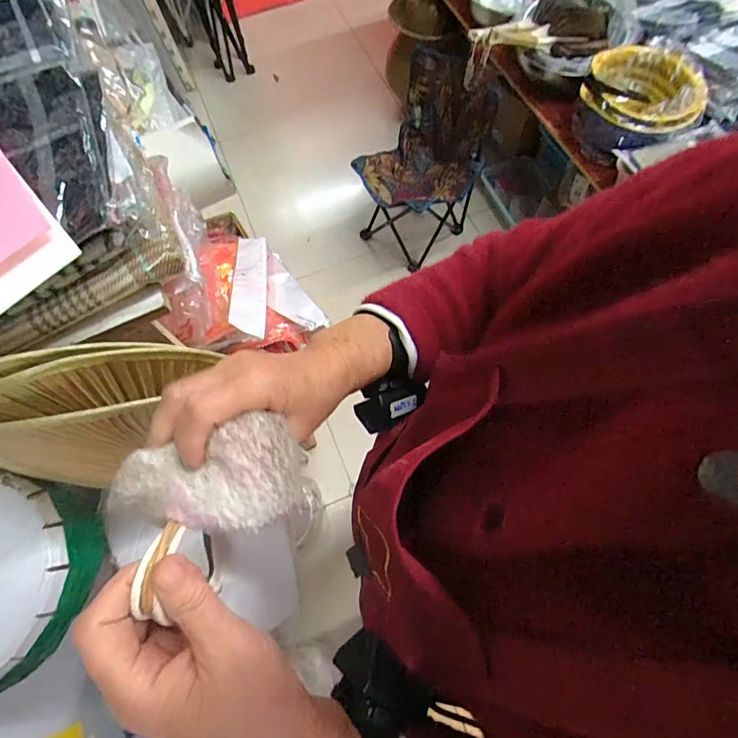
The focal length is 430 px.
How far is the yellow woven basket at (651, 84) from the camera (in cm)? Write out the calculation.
Edges: (580, 89), (708, 89)
Actual size ≈ 31.4 cm
Size in the image = 708 - 580 = 128 px
Distance from the camera = focal length × actual size / size in the image = 430 × 31.4 / 128 = 105.5 cm
